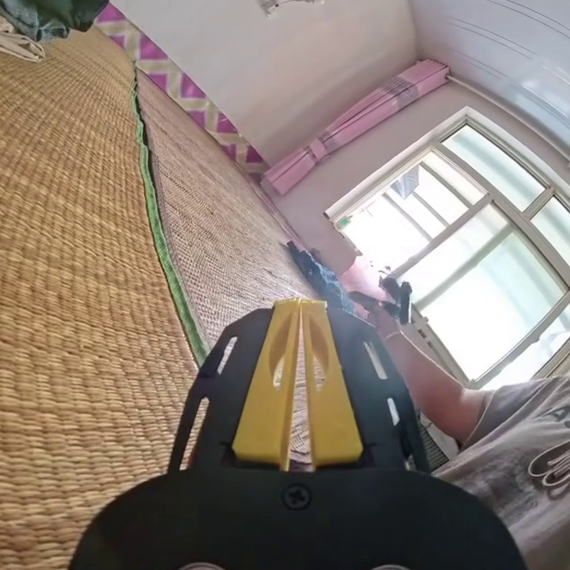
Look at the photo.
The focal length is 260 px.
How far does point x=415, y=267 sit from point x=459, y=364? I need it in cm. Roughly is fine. The segment joining point x=459, y=364 and point x=415, y=267 has a length of 93cm.
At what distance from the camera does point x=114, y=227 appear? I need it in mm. Point x=114, y=227 lies at roughly 255mm from the camera.
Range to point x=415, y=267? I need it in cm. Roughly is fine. From the viewpoint of this photo, point x=415, y=267 is 215cm away.
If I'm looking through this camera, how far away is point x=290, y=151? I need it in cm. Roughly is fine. In camera coordinates, point x=290, y=151 has a depth of 283cm.
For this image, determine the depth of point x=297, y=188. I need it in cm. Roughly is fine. Looking through the camera, point x=297, y=188 is about 267cm away.
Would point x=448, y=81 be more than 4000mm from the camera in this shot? no
